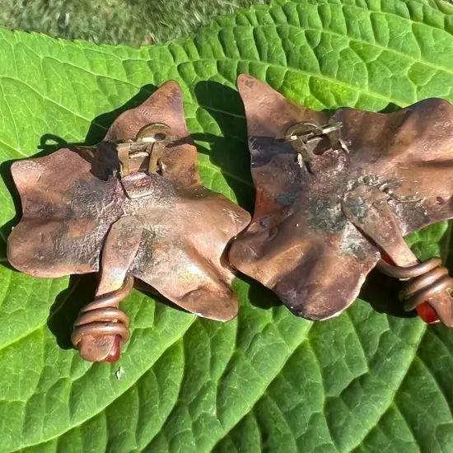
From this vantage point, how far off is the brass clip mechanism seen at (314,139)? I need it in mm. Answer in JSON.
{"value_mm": 204}

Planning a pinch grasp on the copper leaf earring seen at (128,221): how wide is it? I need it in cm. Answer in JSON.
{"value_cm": 4.8}

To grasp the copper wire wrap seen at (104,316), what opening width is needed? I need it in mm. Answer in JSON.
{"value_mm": 10}

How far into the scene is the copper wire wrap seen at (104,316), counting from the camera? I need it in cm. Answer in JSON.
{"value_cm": 19.3}

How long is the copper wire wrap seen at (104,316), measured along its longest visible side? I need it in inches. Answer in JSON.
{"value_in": 0.6}

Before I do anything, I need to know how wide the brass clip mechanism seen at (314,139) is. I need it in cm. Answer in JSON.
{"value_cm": 0.9}

